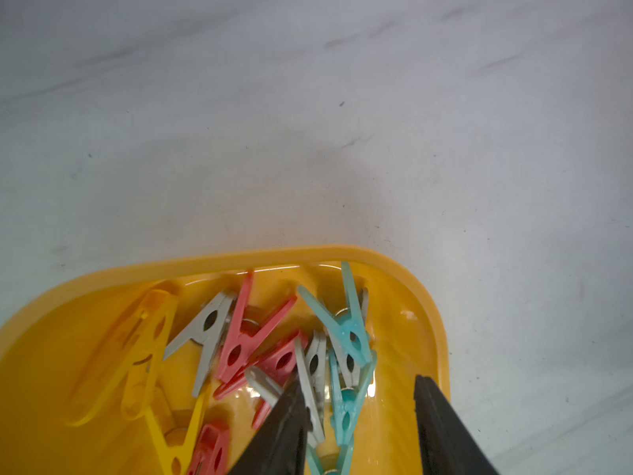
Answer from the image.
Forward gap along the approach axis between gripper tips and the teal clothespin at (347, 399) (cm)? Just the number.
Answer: 4
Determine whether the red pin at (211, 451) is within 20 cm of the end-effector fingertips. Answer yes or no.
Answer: Yes.
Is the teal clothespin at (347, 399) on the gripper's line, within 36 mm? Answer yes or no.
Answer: No.
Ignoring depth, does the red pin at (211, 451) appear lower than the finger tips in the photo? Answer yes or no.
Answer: Yes.
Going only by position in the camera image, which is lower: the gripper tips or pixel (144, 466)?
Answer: Pixel (144, 466).
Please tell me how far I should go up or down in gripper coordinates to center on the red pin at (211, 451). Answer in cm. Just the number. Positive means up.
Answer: -7
